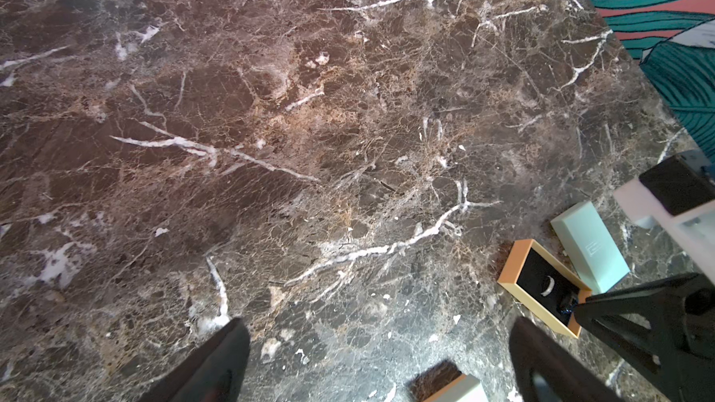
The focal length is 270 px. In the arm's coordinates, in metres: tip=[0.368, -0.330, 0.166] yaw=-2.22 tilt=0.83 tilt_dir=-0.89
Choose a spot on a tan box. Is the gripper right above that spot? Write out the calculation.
Tan box: pixel (523, 245)
Going straight down, the gripper lands at: (333, 300)
Gap right in the image: about 0.185 m
Gap up in the image: about 0.045 m
Image right, in the arm's axes = (cos(yaw), sin(yaw)) = (cos(-2.22), sin(-2.22)) = (-0.605, -0.797)
Image up, in the arm's axes = (-sin(yaw), cos(yaw)) = (0.797, -0.605)
Move = gap right * image right + gap up * image up = 0.185 * (-0.605, -0.797) + 0.045 * (0.797, -0.605) = (-0.076, -0.175) m
Goal = tip + move = (0.368, -0.330) + (-0.076, -0.175) = (0.292, -0.505) m
Distance to move = sqrt((-0.076)^2 + (-0.175)^2) = 0.191 m
Lined up (within 0.02 m)? 0.191 >= 0.02, so no
